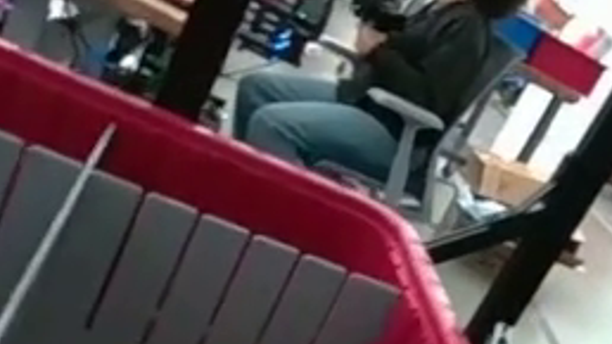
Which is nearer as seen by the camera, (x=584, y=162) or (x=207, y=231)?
(x=207, y=231)

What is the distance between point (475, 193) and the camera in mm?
3638

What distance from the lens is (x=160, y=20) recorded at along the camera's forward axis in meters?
1.962

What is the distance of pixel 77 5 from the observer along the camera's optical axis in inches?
78.66

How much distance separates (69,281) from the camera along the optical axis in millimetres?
444

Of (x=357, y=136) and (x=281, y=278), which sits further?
(x=357, y=136)

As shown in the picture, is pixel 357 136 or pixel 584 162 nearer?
pixel 584 162

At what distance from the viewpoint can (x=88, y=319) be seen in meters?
0.450

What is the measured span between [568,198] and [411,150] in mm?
1625

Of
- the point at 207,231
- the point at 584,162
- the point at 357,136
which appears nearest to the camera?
the point at 207,231

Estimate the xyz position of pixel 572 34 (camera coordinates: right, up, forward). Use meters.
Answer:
(1.278, 0.668, 3.636)

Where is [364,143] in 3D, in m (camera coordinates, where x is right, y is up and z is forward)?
(0.173, 0.080, 2.267)

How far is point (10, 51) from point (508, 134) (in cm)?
348.8

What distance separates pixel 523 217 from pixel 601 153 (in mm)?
93

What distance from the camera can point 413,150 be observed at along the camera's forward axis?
232.6 centimetres

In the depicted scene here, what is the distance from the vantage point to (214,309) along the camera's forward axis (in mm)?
450

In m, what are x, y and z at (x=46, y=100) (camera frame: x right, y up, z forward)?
(-0.144, 0.038, 0.483)

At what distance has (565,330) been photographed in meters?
3.252

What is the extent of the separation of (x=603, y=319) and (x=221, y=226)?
137.64 inches

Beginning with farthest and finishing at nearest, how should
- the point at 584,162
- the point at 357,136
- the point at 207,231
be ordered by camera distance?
the point at 357,136 → the point at 584,162 → the point at 207,231

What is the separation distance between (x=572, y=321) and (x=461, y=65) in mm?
1702

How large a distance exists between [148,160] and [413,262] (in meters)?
0.167

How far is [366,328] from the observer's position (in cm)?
45.3
